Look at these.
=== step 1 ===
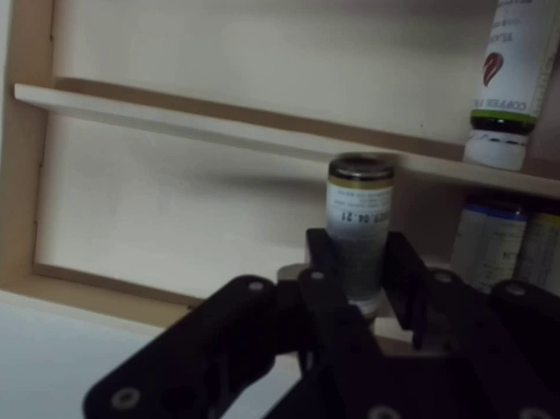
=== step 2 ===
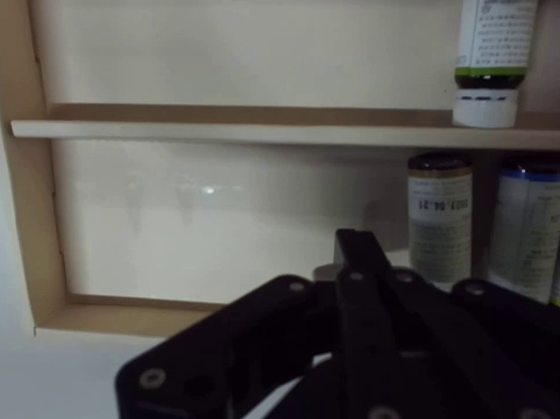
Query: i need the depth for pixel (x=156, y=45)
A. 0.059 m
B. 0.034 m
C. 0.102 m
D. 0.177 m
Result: D. 0.177 m
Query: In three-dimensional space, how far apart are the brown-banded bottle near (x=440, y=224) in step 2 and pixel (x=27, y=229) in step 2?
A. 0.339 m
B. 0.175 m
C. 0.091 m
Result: B. 0.175 m
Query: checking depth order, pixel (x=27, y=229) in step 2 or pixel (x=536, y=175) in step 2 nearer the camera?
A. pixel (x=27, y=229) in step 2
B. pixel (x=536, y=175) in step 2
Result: B. pixel (x=536, y=175) in step 2
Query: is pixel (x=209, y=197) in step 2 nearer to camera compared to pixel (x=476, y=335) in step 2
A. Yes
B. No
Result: B. No
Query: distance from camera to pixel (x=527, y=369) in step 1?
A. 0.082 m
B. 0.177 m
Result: A. 0.082 m
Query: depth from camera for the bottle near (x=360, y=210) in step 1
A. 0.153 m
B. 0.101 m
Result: A. 0.153 m
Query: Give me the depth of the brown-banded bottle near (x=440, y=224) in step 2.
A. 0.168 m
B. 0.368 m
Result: A. 0.168 m
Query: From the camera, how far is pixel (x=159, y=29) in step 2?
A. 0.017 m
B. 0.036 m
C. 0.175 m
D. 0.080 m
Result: C. 0.175 m
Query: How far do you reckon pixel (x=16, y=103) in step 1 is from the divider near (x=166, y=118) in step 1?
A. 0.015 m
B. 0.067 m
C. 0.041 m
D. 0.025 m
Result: B. 0.067 m
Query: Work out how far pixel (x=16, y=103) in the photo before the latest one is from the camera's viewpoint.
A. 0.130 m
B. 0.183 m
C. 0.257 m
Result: B. 0.183 m
